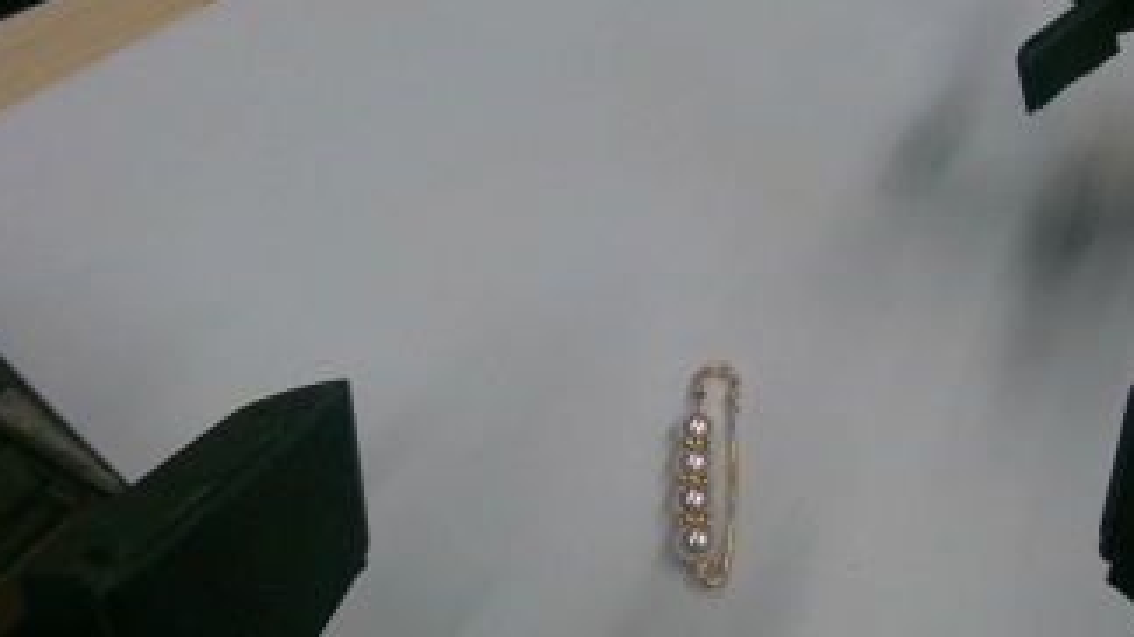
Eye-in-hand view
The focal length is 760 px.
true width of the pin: 1.9 centimeters
